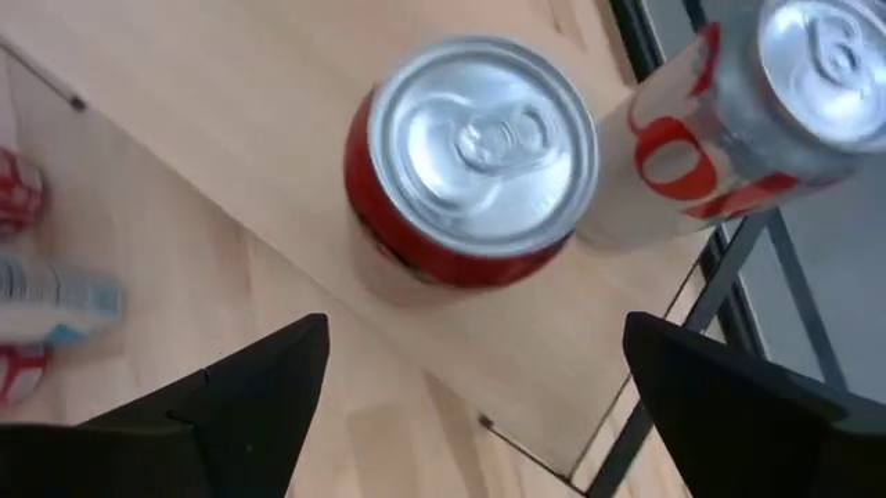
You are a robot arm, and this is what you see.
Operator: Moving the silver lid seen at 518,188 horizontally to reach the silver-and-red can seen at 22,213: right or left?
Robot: left
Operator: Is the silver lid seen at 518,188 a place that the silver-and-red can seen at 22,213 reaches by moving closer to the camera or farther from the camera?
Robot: closer
